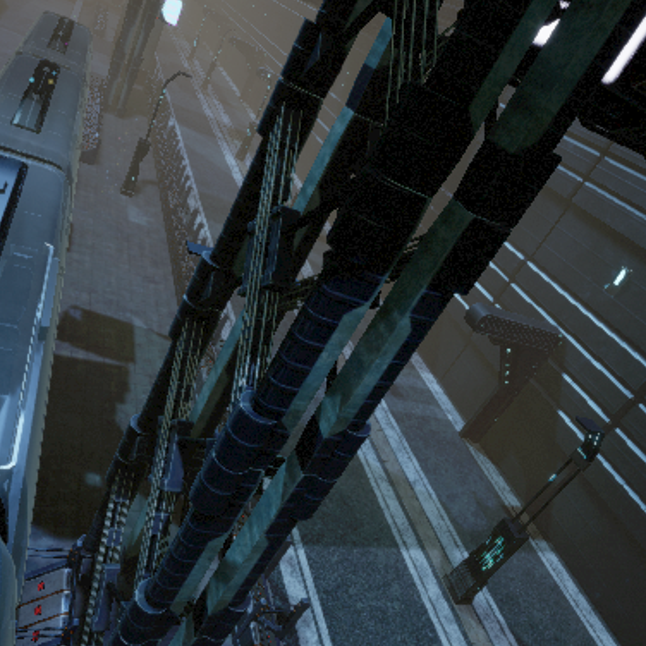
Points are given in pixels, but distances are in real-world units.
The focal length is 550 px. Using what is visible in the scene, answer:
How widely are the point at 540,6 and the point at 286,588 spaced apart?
1137cm

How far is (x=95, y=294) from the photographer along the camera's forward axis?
16354 mm

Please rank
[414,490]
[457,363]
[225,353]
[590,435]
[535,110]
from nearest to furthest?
[535,110] → [225,353] → [590,435] → [414,490] → [457,363]

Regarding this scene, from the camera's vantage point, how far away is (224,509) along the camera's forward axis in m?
5.51

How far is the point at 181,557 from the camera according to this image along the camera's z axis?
587cm

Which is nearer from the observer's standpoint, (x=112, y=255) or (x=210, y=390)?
(x=210, y=390)

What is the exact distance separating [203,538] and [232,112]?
4458cm

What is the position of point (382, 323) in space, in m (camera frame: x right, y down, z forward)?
(0.50, -0.01, 4.91)

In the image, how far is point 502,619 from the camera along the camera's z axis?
14071mm

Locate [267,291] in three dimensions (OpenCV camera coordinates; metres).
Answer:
(-0.57, -0.34, 5.41)

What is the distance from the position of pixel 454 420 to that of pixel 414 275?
1695 cm

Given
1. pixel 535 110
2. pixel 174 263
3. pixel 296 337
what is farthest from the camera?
pixel 174 263

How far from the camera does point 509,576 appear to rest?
1541 centimetres

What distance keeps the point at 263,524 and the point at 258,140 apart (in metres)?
39.2

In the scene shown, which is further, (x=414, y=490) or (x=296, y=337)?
(x=414, y=490)

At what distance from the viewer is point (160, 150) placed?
26.9m

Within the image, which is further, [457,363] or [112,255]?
[457,363]

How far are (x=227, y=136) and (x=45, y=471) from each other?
3145 cm

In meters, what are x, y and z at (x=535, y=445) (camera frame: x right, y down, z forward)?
(6.71, 3.83, 18.46)

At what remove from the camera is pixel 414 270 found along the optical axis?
184 inches

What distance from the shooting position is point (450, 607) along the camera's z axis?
44.6ft

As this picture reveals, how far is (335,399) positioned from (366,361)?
0.55 metres

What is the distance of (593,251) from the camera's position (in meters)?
17.9
